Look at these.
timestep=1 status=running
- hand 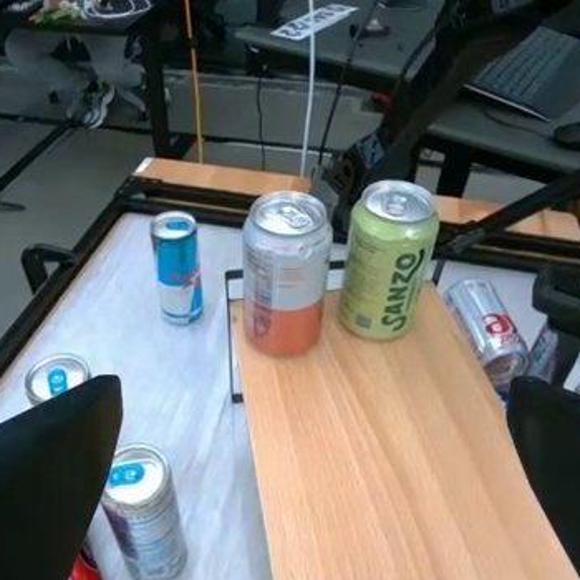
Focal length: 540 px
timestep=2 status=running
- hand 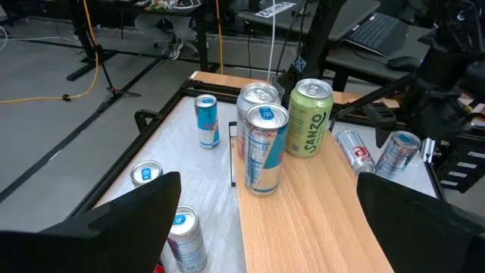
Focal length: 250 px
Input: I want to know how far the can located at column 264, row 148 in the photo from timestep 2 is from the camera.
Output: Estimated at 30.5 cm.
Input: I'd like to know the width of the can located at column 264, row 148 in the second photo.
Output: Something like 5.0 cm.
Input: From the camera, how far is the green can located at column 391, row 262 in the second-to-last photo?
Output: Maybe 39.4 cm.
